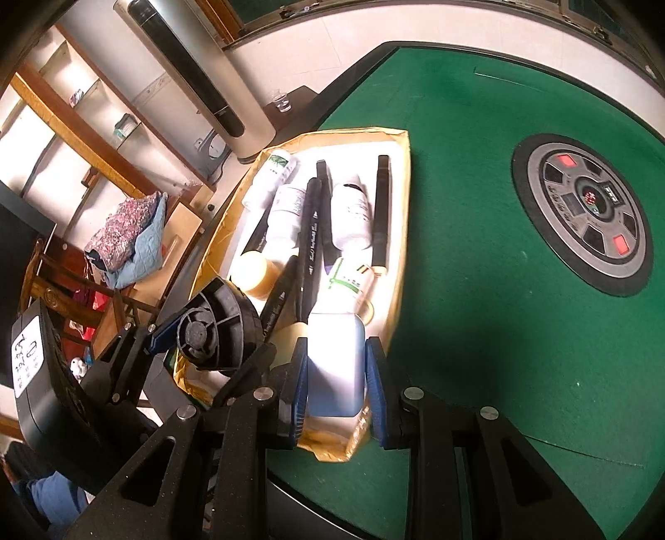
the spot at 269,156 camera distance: 0.27 metres
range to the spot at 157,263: 1.13 metres
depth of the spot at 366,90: 0.34 metres
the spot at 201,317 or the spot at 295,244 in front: the spot at 201,317
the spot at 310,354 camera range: 0.10 metres
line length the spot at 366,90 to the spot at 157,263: 1.30 metres
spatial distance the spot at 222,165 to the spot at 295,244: 1.98 metres
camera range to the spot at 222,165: 1.77 metres
